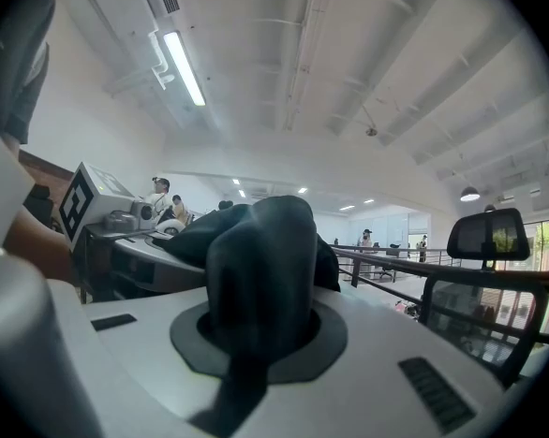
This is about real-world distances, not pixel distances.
Prompt: Please compute the straight-line distance between the spot at pixel <215, 96> and the spot at pixel <373, 113>. Use a full sentence.
Response: The spot at pixel <215, 96> and the spot at pixel <373, 113> sit about 10.8 feet from each other.

Prompt: Please compute the straight-line distance between the spot at pixel <381, 156> and the spot at pixel <282, 148>. Use a full sentence.
Response: The spot at pixel <381, 156> and the spot at pixel <282, 148> sit about 9.4 feet from each other.

Prompt: Please compute the straight-line distance between the spot at pixel <391, 185> and the spot at pixel <358, 103>. Use a full sentence.
Response: The spot at pixel <391, 185> and the spot at pixel <358, 103> sit about 8.2 feet from each other.

